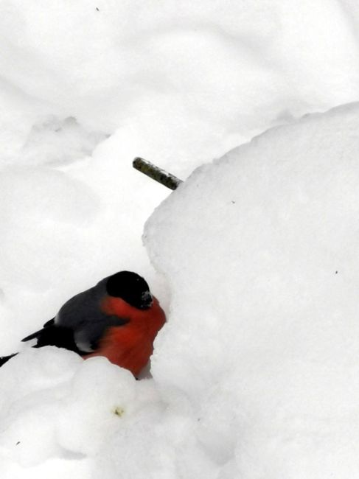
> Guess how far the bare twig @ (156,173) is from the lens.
0.77 m.
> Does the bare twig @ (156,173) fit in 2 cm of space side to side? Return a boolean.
True
